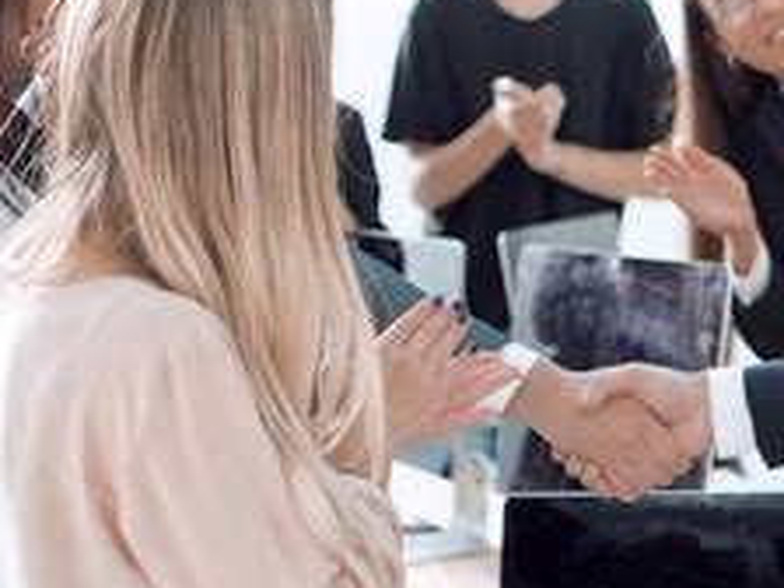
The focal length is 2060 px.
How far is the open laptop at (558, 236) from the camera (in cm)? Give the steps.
Edges: (500, 270), (618, 246)
Actual size: about 17.5 cm
Size in the image = sqrt((618 - 500)^2 + (270 - 246)^2) = 120 px
Distance from the camera = focal length * actual size / size in the image = 2060 * 17.5 / 120 = 300.4 cm
